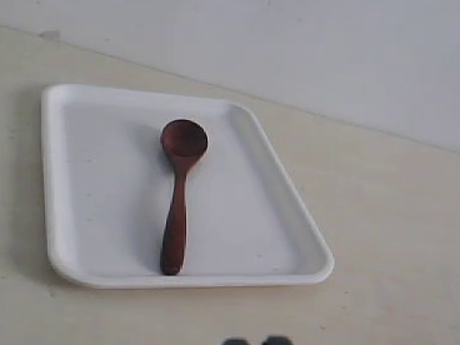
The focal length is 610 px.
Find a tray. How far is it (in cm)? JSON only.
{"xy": [253, 231], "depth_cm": 47.0}
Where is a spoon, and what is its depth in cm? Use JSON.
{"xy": [183, 138], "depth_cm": 52.7}
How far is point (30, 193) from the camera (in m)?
0.439
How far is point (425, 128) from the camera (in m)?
0.677
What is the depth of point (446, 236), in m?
0.544
